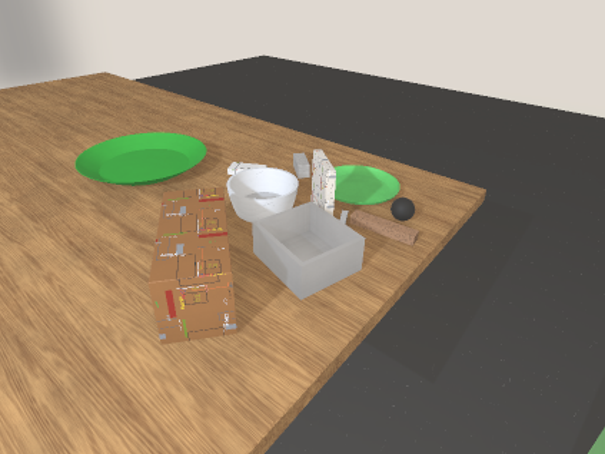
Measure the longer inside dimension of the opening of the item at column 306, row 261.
about 4.2 in

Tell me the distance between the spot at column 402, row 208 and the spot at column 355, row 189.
about 5.1 in

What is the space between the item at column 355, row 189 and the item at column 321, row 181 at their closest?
about 1.1 in

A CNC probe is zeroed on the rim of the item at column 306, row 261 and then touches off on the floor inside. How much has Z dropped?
about 1.9 in

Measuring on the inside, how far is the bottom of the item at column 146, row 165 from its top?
about 1.0 in

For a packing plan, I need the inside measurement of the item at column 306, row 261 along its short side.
about 3.7 in

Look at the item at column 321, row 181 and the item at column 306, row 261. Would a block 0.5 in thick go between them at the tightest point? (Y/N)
N

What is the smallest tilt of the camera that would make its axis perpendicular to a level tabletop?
about 56 degrees

